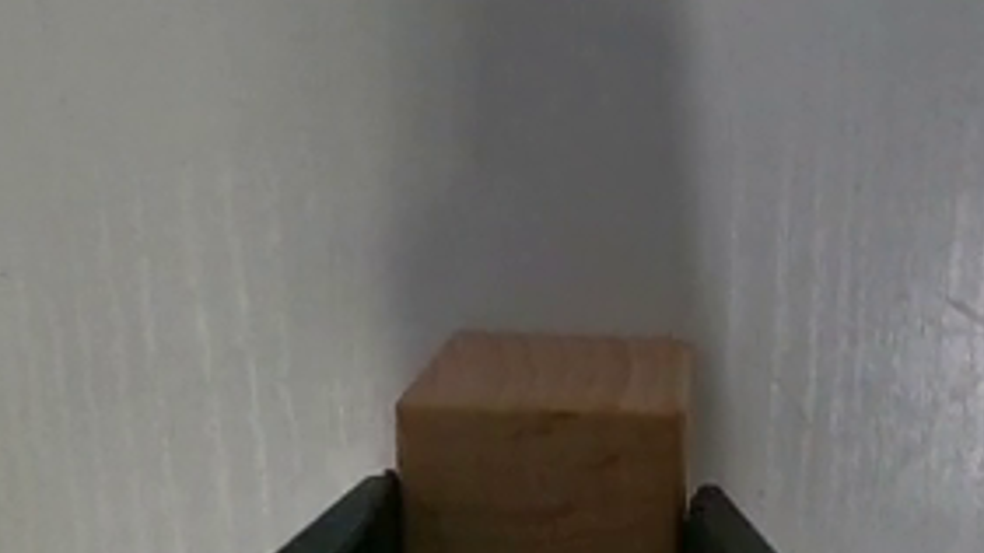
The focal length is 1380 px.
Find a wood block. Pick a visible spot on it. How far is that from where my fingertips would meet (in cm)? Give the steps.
Where the fingertips would meet: pixel (538, 511), depth ≈ 14.9 cm
Wood block: pixel (541, 442), depth ≈ 13.8 cm
Ahead = object depth - fingertip depth = 13.8 - 14.9 = -1.1 cm
Right of the fingertips ≈ 0.1 cm
Down from the fingertips ≈ -0.8 cm
Distance = √(ahead² + right² + down²) = √((-1.1)² + 0.1² + (-0.8)²) = 1.4 cm
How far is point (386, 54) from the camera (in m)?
0.16
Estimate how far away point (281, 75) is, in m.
0.16
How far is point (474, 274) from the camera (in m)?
0.16
